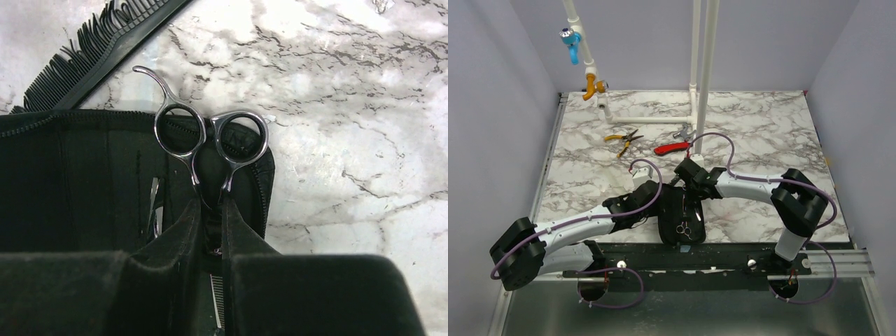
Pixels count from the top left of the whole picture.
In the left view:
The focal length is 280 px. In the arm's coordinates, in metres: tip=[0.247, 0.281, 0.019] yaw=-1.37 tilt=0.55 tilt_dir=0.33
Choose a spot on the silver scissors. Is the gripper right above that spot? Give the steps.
Silver scissors: at (218, 142)
Spot straight below the gripper: (216, 200)
Offset right in the picture ~ 0.003 m
Offset up in the picture ~ 0.034 m
Picture right, in the arm's axes = (cos(yaw), sin(yaw)) = (cos(-1.37), sin(-1.37)) = (0.199, -0.980)
Picture up, in the arm's axes = (-sin(yaw), cos(yaw)) = (0.980, 0.199)
Move = offset right * picture right + offset up * picture up = 0.003 * (0.199, -0.980) + 0.034 * (0.980, 0.199) = (0.034, 0.004) m
New position = tip + move = (0.247, 0.281) + (0.034, 0.004) = (0.281, 0.285) m
Length of the move = sqrt(0.034**2 + 0.004**2) = 0.034 m
Lined up (within 0.02 m)? 0.034 >= 0.02, so no
